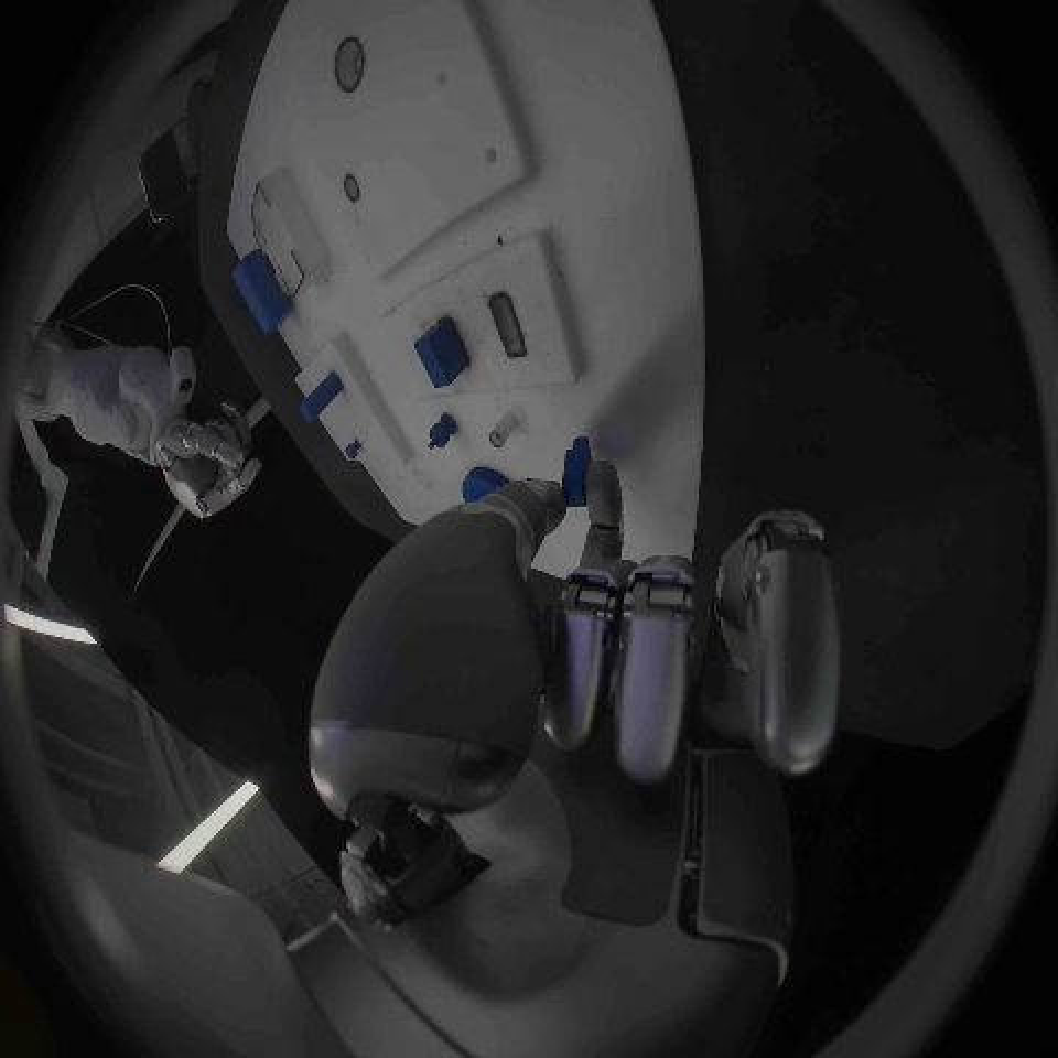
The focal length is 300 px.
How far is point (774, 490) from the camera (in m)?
0.113
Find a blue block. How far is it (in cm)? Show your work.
Position in the image: (441, 353)
Endpoints: (431, 328), (455, 377)
Size in pixels = √((455 − 431)² + (377 − 328)²) = 55 px
True size ≈ 2.2 cm
Distance = focal length × true size / size in pixels = 300 × 2.2 / 55 = 12.0 cm
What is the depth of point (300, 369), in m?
0.287
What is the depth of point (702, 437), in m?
0.114
